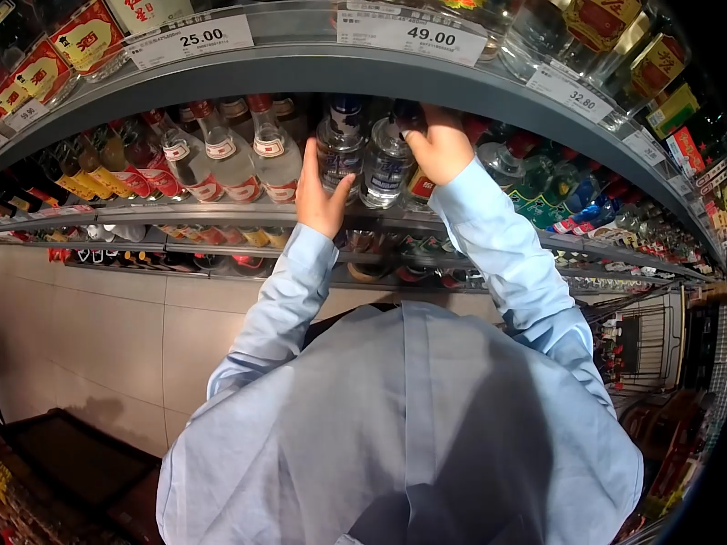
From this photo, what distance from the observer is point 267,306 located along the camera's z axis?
343 mm

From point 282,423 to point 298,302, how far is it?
7.57 inches

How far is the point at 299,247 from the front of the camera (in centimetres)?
34.8

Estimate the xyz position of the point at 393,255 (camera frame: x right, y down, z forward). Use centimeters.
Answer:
(9.2, -5.0, 84.0)

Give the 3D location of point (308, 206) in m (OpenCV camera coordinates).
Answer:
(-0.069, -0.084, 0.345)

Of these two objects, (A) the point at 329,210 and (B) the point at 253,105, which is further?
(A) the point at 329,210

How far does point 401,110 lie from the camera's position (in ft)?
0.910

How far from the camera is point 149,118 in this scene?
235mm

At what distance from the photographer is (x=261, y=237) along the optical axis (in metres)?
0.727

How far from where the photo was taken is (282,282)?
345 millimetres

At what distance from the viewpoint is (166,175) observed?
362mm

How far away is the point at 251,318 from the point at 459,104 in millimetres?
359

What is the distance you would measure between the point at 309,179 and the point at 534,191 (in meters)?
0.362

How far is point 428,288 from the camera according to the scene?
46.67 inches

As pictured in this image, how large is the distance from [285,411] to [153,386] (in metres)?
1.513

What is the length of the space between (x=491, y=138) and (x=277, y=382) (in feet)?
1.445

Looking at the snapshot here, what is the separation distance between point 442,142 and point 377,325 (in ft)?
0.613

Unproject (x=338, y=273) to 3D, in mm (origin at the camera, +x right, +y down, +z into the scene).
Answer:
(-111, 6, 1241)

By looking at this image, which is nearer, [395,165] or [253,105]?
[253,105]

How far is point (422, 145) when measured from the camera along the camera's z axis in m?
0.263
